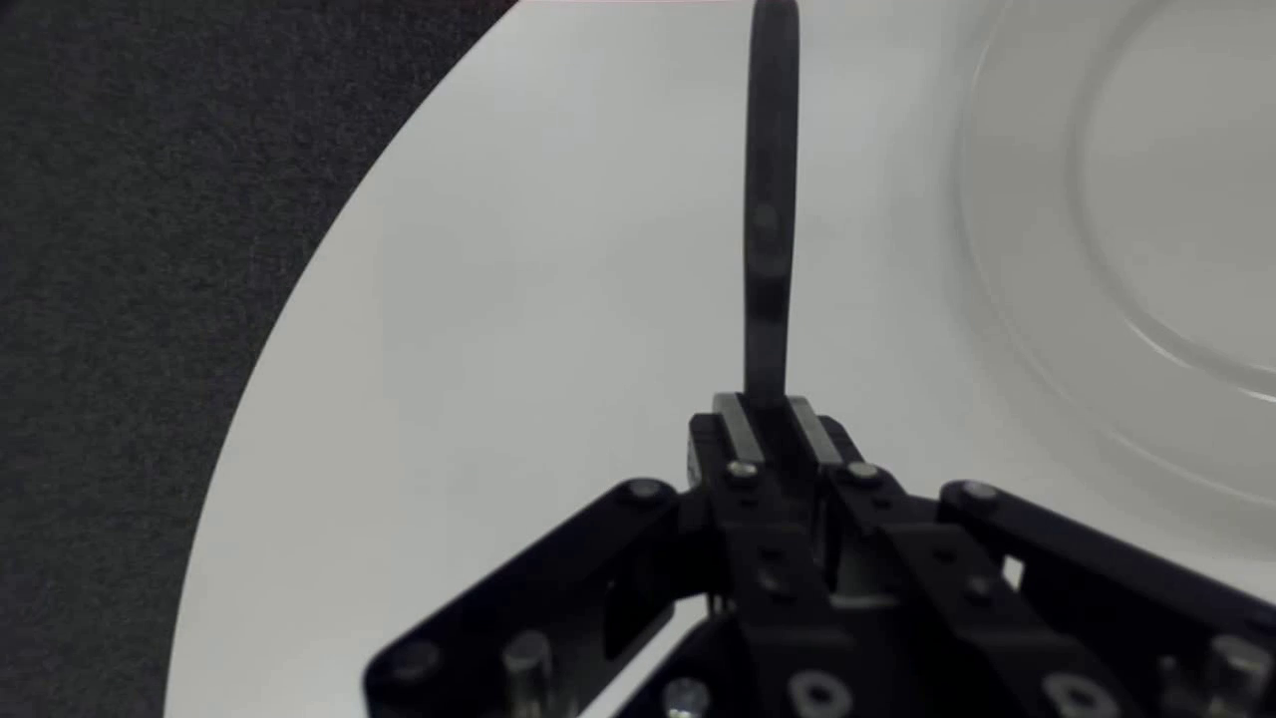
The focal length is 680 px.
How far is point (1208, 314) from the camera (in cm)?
25.4
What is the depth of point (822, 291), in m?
0.30
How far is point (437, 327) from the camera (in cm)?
36.3
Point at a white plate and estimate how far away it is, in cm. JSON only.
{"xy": [1118, 180], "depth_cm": 26.2}
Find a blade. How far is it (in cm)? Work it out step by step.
Position in the image: (773, 247)
Opposite edges: (744, 203), (794, 204)
Size in the image = √((794 − 744)² + (204 − 203)²) = 50 px
Real size ≈ 1.1 cm
Depth = focal length × real size / size in the image = 680 × 1.1 / 50 = 15.0 cm
